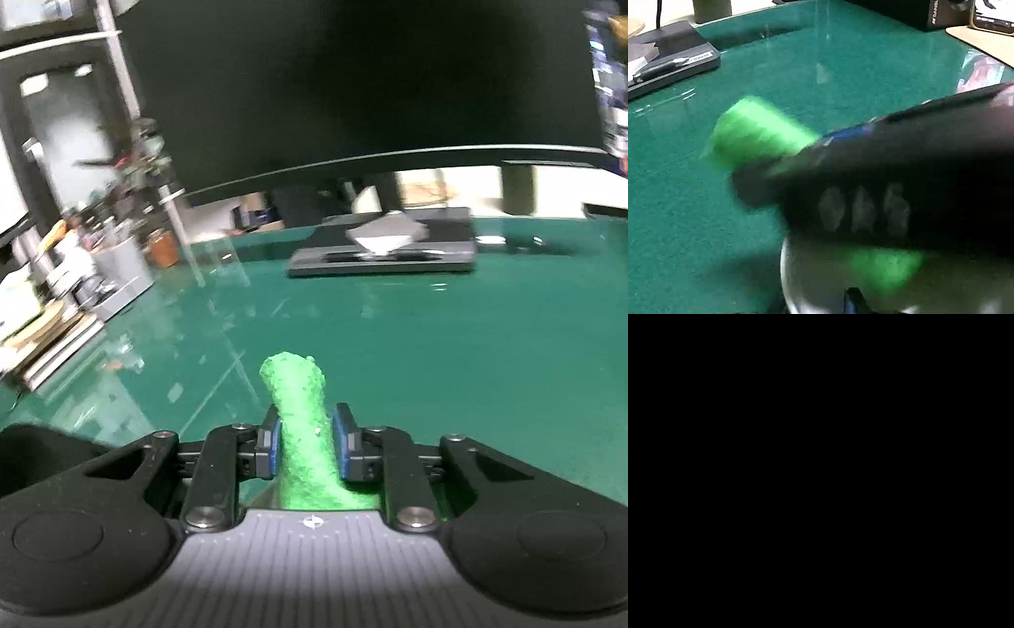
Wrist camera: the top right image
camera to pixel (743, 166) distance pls 5.2in
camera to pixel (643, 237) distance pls 8.2in
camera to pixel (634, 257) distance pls 7.7in
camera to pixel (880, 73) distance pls 14.4in
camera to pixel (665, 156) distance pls 10.6in
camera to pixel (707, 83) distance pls 14.1in
